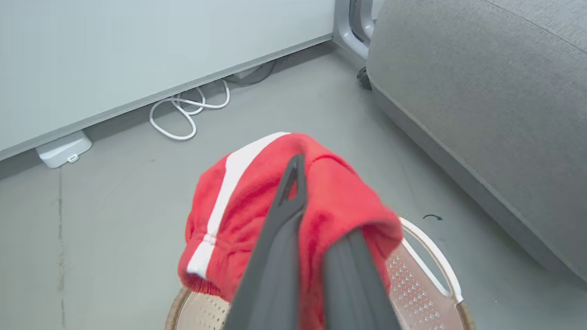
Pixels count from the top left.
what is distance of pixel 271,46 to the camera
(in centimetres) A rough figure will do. 69 cm.
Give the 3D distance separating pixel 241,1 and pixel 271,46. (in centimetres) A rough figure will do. Somewhere around 14 cm.
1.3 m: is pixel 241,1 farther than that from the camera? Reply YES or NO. NO
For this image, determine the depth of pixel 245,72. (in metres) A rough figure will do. About 0.75 m from the camera.
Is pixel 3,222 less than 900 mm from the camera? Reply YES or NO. YES
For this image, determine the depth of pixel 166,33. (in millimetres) Roughly 548 mm from the viewpoint.
